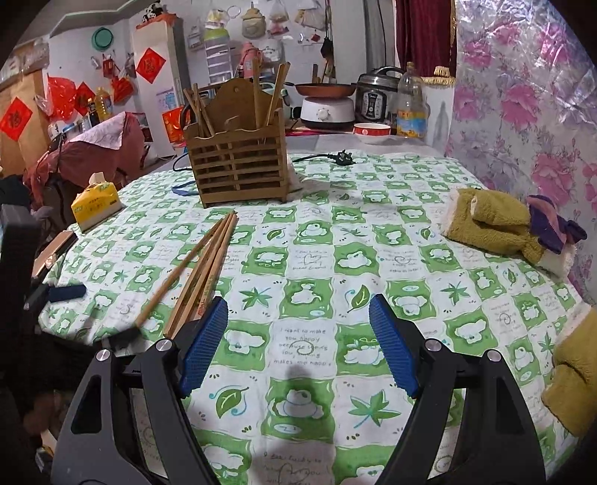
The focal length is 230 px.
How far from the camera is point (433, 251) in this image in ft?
0.727

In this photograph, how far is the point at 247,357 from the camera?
5.78 inches

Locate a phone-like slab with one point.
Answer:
(56,250)

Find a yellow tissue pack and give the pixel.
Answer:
[97, 205]

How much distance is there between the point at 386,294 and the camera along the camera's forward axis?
184mm

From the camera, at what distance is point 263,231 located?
281 millimetres

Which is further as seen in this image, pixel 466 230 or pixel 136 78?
pixel 136 78

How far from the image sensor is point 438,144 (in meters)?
0.714

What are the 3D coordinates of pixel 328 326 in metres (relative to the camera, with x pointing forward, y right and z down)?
(0.165, 0.023, 0.067)

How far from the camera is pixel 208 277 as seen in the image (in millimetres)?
215

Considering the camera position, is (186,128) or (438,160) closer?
(186,128)

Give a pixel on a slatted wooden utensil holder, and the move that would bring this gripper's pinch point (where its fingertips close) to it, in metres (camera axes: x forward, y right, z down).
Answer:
(239, 166), offset (0.191, -0.089, -0.143)

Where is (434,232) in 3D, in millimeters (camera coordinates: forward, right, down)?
(251, 169, -8)

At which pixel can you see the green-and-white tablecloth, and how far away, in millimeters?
(317,269), 217 millimeters

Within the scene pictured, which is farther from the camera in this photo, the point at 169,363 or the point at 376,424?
the point at 376,424

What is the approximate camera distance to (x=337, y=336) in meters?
0.157

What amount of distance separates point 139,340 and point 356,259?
222mm

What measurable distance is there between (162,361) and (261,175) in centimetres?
30.1

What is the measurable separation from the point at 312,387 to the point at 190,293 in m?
0.145

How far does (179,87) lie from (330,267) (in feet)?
8.690

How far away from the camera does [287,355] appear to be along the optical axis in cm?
14.7
